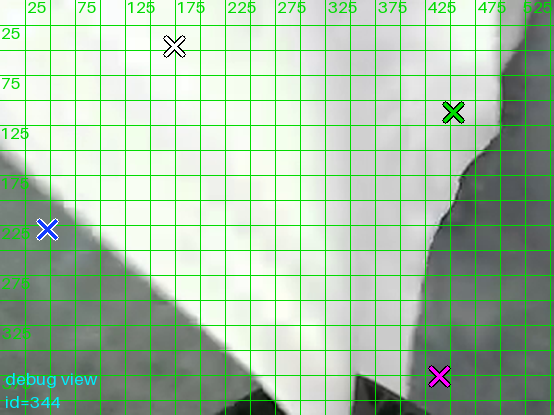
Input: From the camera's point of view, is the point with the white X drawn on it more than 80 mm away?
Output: yes
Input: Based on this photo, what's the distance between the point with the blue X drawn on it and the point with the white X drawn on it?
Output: Close to 116 mm.
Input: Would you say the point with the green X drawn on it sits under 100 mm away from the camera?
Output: no
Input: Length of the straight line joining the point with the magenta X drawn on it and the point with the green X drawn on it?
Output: That's roughly 98 mm.
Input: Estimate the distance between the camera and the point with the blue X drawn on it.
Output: About 252 mm.
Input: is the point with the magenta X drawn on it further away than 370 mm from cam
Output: no
